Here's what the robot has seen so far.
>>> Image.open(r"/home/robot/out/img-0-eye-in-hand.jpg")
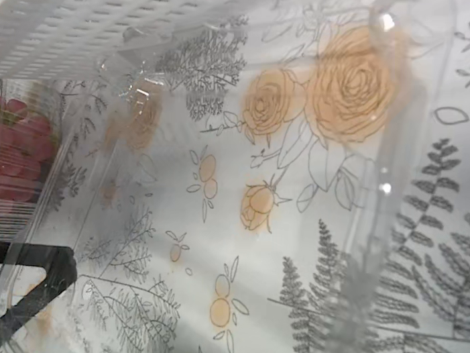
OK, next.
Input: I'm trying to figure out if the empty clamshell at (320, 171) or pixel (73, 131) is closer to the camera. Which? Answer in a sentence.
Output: Of the empty clamshell at (320, 171) and pixel (73, 131), the camera is closer to the empty clamshell at (320, 171).
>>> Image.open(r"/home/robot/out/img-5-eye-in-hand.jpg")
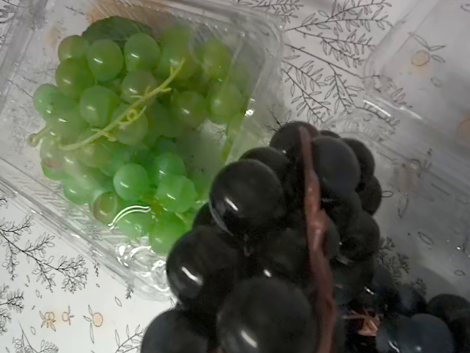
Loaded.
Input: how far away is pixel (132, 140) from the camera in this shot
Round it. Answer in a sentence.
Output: As far as I can tell, pixel (132, 140) is 0.27 meters from the camera.
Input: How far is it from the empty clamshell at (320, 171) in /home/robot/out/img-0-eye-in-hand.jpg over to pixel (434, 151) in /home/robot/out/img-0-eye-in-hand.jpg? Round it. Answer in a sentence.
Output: From the empty clamshell at (320, 171) in /home/robot/out/img-0-eye-in-hand.jpg to pixel (434, 151) in /home/robot/out/img-0-eye-in-hand.jpg it is 0.04 meters.
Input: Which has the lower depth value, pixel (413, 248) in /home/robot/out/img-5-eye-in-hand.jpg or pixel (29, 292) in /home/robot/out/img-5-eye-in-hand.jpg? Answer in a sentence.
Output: Of pixel (413, 248) in /home/robot/out/img-5-eye-in-hand.jpg and pixel (29, 292) in /home/robot/out/img-5-eye-in-hand.jpg, the lower depth value goes to pixel (413, 248) in /home/robot/out/img-5-eye-in-hand.jpg.
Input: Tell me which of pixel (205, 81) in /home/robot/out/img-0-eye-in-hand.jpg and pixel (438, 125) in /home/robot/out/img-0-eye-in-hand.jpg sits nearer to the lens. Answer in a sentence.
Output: Of pixel (205, 81) in /home/robot/out/img-0-eye-in-hand.jpg and pixel (438, 125) in /home/robot/out/img-0-eye-in-hand.jpg, the shallower in depth is pixel (438, 125) in /home/robot/out/img-0-eye-in-hand.jpg.
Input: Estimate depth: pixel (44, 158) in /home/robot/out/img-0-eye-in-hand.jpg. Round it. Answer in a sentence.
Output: Pixel (44, 158) in /home/robot/out/img-0-eye-in-hand.jpg sits 0.35 meters from the camera.
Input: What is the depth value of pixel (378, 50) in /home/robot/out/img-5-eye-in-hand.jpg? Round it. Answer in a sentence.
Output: From the lens, pixel (378, 50) in /home/robot/out/img-5-eye-in-hand.jpg is about 0.30 meters away.
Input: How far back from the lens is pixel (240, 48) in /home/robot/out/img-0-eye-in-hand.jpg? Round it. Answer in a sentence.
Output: Seen from the camera, pixel (240, 48) in /home/robot/out/img-0-eye-in-hand.jpg lies at a depth of 0.21 meters.
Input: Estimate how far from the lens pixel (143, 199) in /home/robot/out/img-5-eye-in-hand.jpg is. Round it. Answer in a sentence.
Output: From where the picture was taken, pixel (143, 199) in /home/robot/out/img-5-eye-in-hand.jpg is about 0.27 meters away.
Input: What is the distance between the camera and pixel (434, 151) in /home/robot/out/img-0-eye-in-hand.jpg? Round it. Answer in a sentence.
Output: The distance between the lens and pixel (434, 151) in /home/robot/out/img-0-eye-in-hand.jpg is 0.13 meters.
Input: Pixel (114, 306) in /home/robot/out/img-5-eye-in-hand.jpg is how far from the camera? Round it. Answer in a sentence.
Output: Pixel (114, 306) in /home/robot/out/img-5-eye-in-hand.jpg sits 0.33 meters from the camera.
